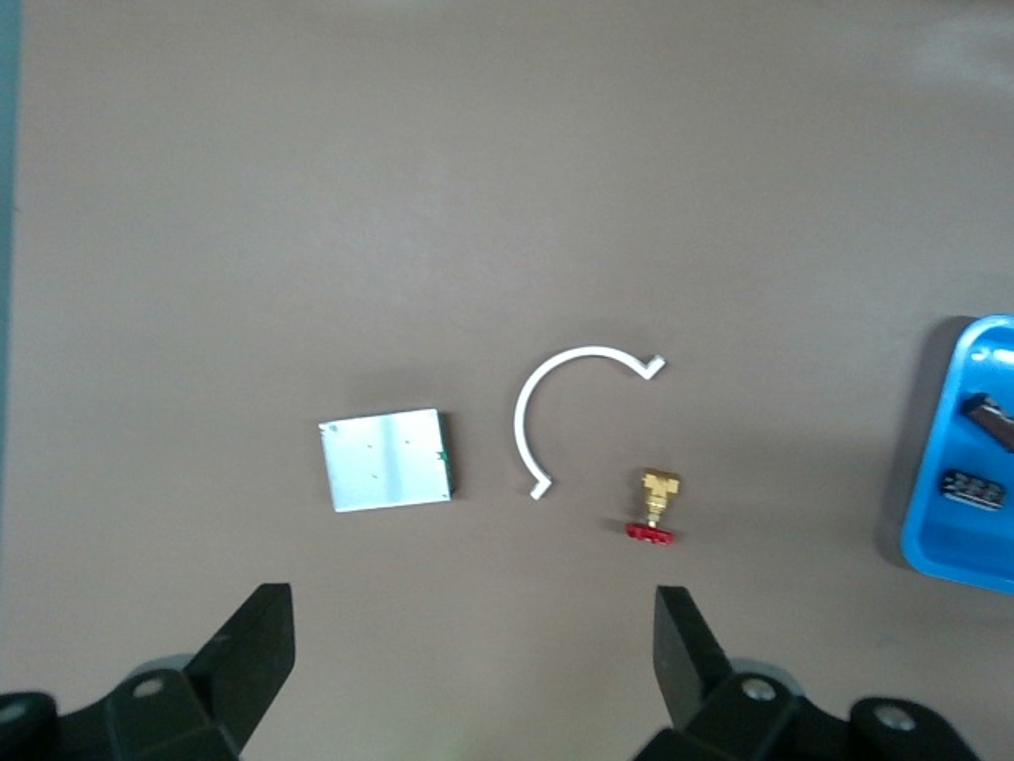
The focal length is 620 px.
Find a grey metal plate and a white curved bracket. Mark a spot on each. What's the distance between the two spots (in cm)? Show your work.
Grey metal plate: pixel (385, 460), depth ~ 65.6 cm
White curved bracket: pixel (645, 368), depth ~ 63.1 cm
Difference in the image plane ~ 28.9 cm
Depth difference = 65.6 - 63.1 = 2.5 cm
Straight-line distance = sqrt(difference in the image plane**2 + depth difference**2) = sqrt(28.9**2 + 2.5**2) = 29.0 cm
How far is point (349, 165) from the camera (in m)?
0.667
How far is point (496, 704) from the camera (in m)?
0.704
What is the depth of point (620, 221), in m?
0.640
